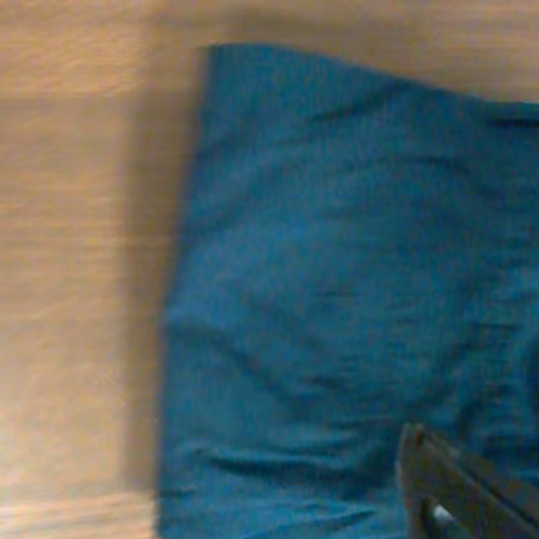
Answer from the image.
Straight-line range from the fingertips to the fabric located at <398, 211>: 196 millimetres.
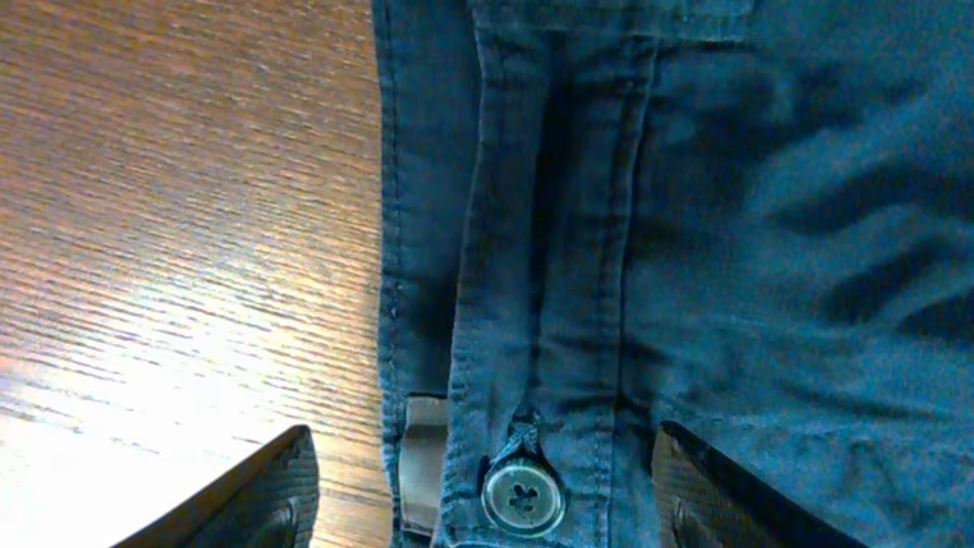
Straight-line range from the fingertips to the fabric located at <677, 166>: 66 millimetres.
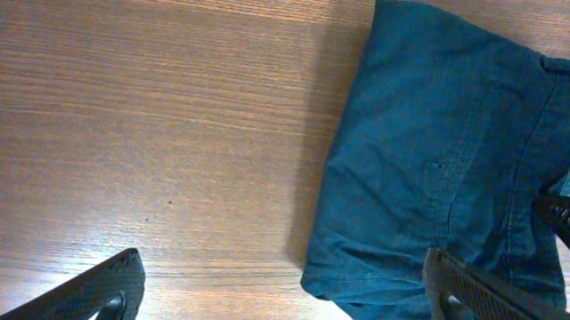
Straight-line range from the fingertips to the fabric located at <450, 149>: 211 millimetres.
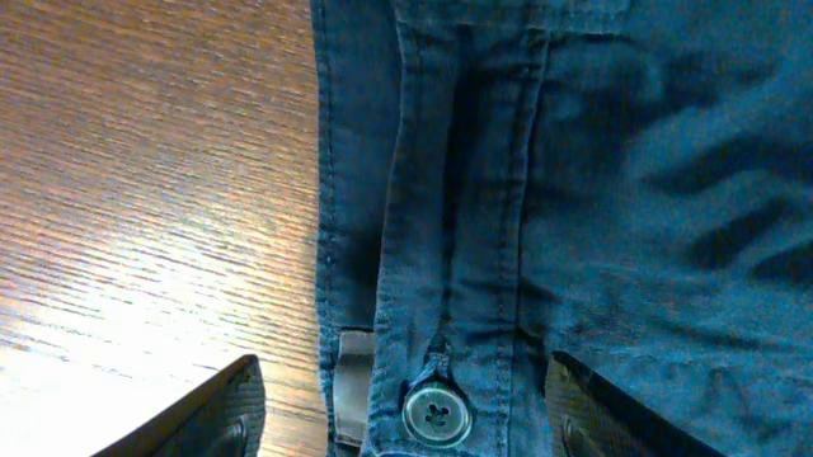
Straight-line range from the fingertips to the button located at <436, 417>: 23 millimetres.
